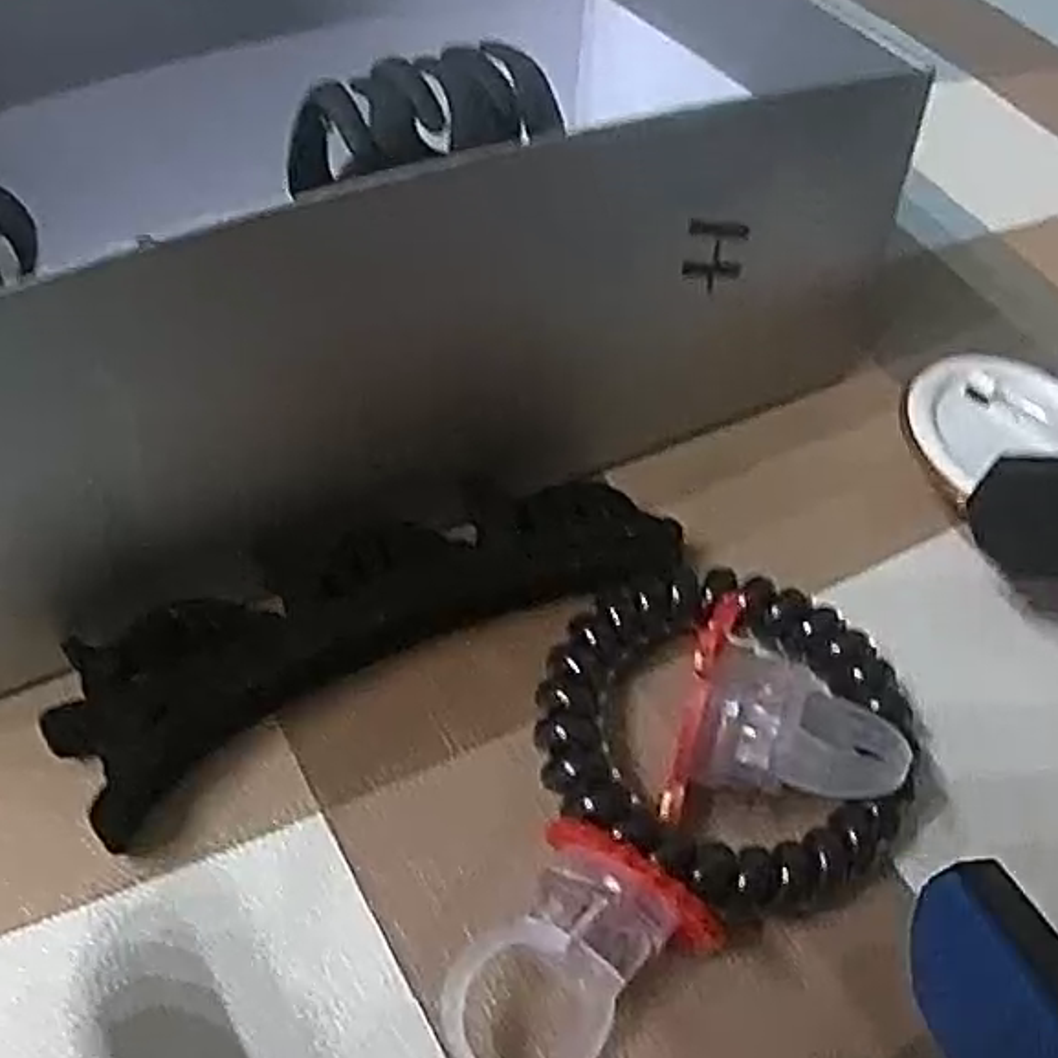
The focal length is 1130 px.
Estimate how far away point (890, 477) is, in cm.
18.3
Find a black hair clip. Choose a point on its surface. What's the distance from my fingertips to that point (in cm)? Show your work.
Where the fingertips would meet: pixel (428, 849), depth ≈ 13.1 cm
Black hair clip: pixel (200, 672), depth ≈ 14.5 cm
Forward = object depth - fingertip depth = 14.5 - 13.1 = 1.4 cm
Right of the fingertips ≈ -3.0 cm
Down from the fingertips ≈ -2.0 cm
Total distance = sqrt(forward^2 + right^2 + down^2) = sqrt(1.4^2 + (-3.0)^2 + (-2.0)^2) = 3.9 cm
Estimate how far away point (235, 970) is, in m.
0.13
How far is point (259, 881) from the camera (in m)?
0.14
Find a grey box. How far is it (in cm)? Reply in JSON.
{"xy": [220, 365], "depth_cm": 13.0}
